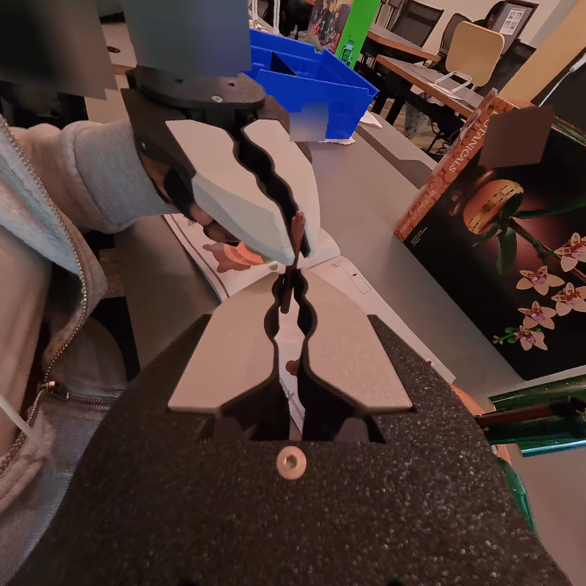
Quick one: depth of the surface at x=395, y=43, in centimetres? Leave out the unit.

180.9

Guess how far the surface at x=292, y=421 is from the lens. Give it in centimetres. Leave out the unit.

19.9

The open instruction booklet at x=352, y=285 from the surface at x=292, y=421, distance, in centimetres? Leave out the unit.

17.3

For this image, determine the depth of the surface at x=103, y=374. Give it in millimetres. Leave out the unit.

206

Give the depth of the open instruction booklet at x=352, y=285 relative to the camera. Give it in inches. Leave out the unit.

12.1

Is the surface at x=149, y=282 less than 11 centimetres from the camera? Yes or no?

no

